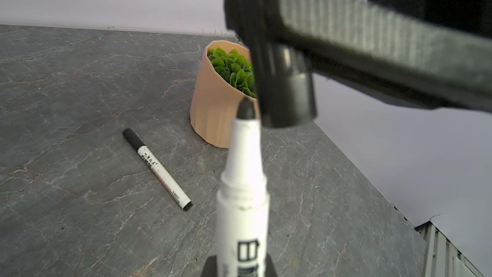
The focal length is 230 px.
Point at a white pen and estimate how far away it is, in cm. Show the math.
Location: (137, 143)
Opposite edges: (125, 129), (189, 208)
Apparent size = sqrt((189 - 125)^2 + (208 - 129)^2) = 102 px
True size ≈ 13.6 cm
Distance = focal length * true size / apparent size = 230 * 13.6 / 102 = 30.7 cm
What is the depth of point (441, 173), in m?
0.540
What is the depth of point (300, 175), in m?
0.459
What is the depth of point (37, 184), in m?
0.249
